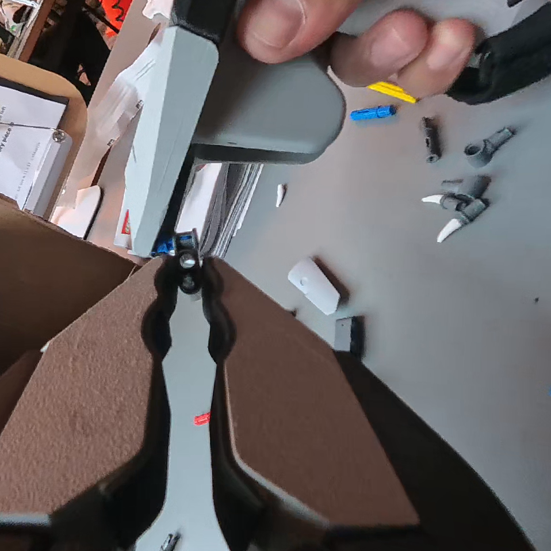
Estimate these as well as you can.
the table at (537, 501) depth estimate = 14.3 cm
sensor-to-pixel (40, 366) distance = 8.3 cm
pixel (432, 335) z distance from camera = 18.4 cm
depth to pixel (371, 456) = 7.6 cm
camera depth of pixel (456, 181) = 20.1 cm
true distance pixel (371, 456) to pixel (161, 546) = 19.9 cm
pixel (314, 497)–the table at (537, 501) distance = 10.6 cm
